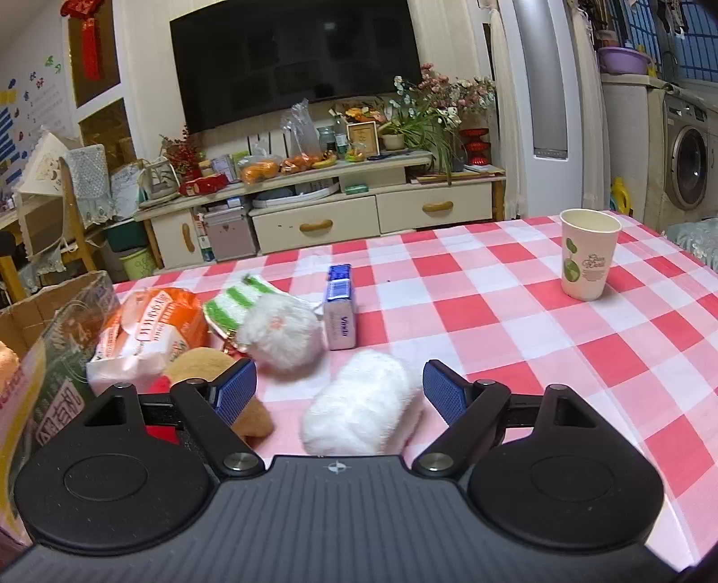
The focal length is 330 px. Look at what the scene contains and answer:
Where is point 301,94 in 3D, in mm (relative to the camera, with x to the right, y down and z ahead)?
(-179, -864, 1359)

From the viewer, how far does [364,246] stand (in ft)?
1.604

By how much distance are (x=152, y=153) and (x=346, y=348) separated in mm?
1745

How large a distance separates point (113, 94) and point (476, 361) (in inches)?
81.38

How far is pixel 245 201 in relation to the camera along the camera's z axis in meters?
1.365

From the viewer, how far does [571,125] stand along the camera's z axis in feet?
3.298

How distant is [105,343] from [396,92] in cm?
153.5

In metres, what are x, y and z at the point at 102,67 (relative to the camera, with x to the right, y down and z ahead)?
(-1.370, -1.237, 1.231)

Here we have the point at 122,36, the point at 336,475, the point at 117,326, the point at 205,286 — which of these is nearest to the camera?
the point at 336,475

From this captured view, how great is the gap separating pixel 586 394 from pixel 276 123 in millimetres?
1616

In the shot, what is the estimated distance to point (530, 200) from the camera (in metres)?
1.258

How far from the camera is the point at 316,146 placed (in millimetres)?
1294

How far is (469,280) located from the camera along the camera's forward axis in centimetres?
35.0

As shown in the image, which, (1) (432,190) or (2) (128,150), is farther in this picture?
(2) (128,150)

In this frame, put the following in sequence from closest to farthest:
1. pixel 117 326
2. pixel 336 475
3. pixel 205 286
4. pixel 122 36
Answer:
pixel 336 475 < pixel 117 326 < pixel 205 286 < pixel 122 36

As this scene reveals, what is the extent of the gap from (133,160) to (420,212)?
1.575 meters

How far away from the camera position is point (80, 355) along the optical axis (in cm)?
22.4

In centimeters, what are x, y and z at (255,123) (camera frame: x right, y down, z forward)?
(-41.2, -77.0, 145.8)

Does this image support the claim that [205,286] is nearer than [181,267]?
Yes

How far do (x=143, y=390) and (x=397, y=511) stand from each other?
0.812 feet

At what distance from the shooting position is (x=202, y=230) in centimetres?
140.7

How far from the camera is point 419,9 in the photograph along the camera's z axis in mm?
1176

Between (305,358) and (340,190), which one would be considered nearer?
(305,358)
